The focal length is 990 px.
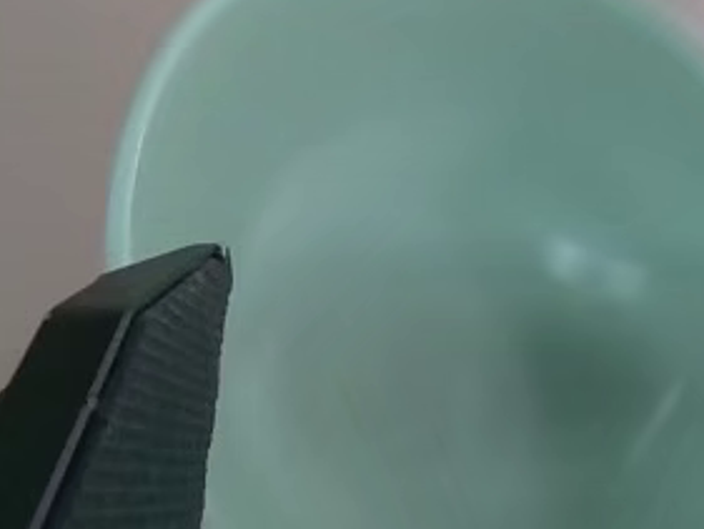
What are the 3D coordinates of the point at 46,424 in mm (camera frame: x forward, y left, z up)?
(69, 20, -11)

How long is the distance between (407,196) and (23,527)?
15.2 centimetres

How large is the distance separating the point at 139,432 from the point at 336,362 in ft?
0.393

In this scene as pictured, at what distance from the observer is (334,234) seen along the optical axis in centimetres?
20.0

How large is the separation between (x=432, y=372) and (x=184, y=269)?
0.370ft

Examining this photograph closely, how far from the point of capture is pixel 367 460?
189mm

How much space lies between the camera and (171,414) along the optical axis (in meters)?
0.084

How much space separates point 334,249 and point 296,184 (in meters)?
0.016

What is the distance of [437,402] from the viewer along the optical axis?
0.199 meters

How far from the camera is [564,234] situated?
20.8 cm

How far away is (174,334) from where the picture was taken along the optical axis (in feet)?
0.282

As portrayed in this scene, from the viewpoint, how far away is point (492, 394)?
0.202 metres

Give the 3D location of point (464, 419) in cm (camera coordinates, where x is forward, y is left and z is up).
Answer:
(19.9, -2.3, -3.0)

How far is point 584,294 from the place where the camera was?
20.7 centimetres

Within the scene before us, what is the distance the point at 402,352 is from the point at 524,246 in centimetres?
3.5

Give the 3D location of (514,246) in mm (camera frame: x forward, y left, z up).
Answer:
(209, -35, 4)

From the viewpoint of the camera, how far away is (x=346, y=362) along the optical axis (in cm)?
19.5

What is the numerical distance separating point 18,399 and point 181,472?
0.019 m
